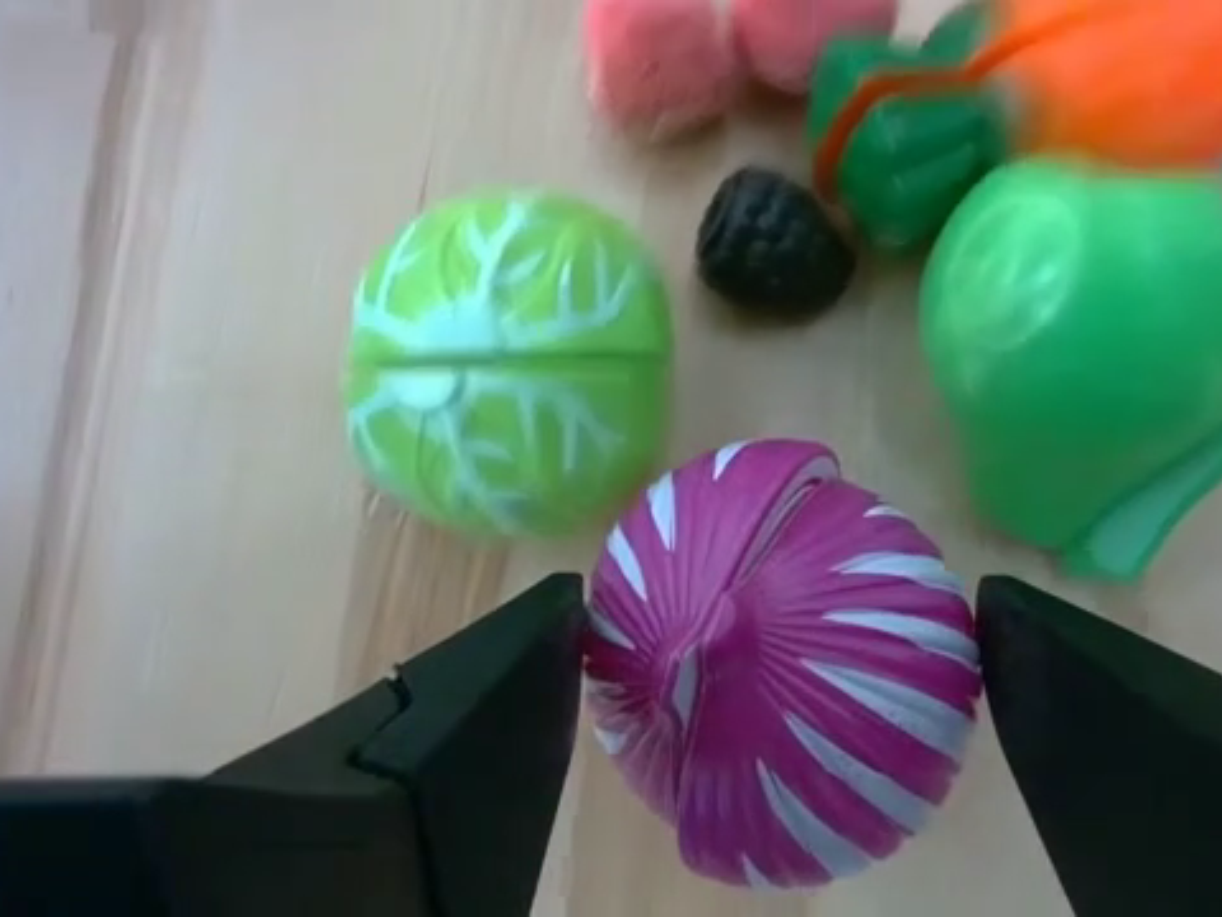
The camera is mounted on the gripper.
What's the straight distance from the orange carrot at pixel (x=1159, y=72) over to the light-green veined ball at pixel (x=510, y=365) (cm)? Just the number. 10.6
Can you tell whether the light-green veined ball is broader than 8.5 cm? Reply YES or NO. NO.
Camera distance of the orange carrot (cm)? Just the number. 12.3
Distance of the light-green veined ball from the lens (cm)? Just the number. 10.8
